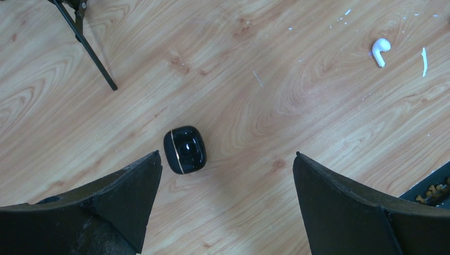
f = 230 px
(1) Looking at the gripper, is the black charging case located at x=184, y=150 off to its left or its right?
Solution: Left, no doubt.
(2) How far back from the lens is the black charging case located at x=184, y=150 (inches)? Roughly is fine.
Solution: Looks like 10 inches.
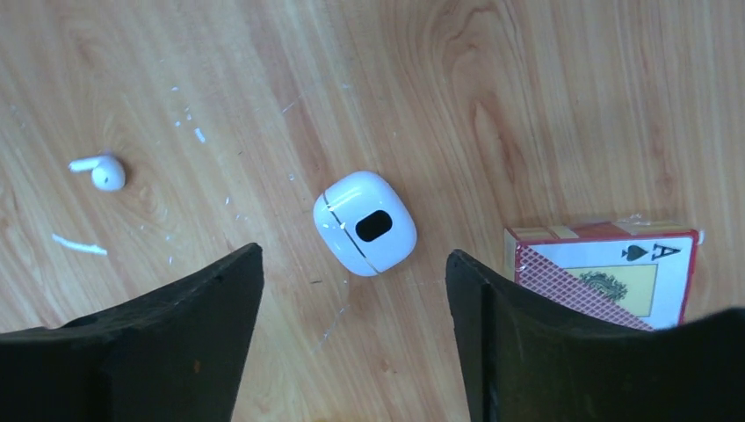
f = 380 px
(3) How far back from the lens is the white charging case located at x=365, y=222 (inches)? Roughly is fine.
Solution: Looks like 7 inches.
